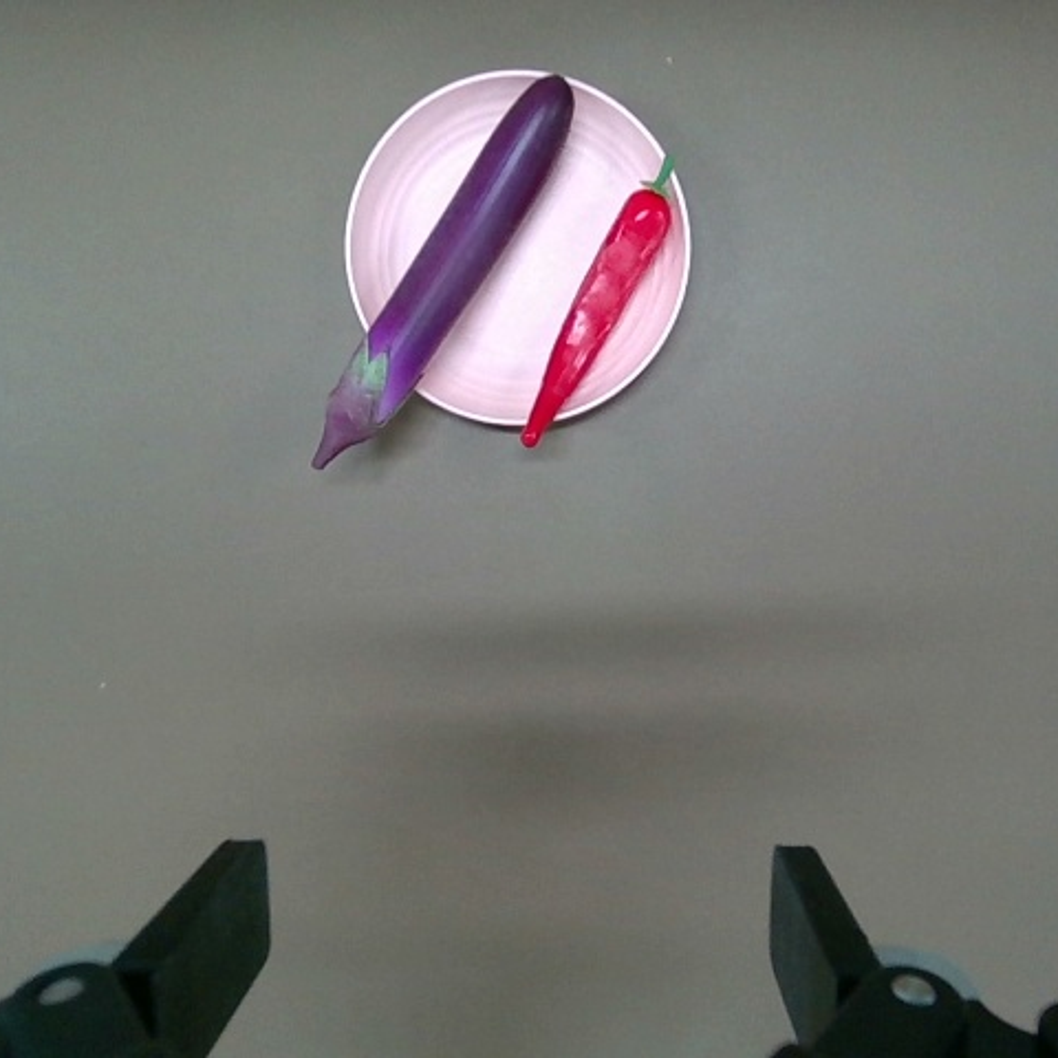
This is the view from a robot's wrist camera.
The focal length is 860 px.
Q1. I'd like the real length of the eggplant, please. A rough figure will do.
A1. The physical length of the eggplant comes to roughly 10 inches.

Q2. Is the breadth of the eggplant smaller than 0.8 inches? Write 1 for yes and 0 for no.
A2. 0

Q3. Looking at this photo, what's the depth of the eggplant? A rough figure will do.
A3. The distance from the camera to the eggplant comes out to 18 inches.

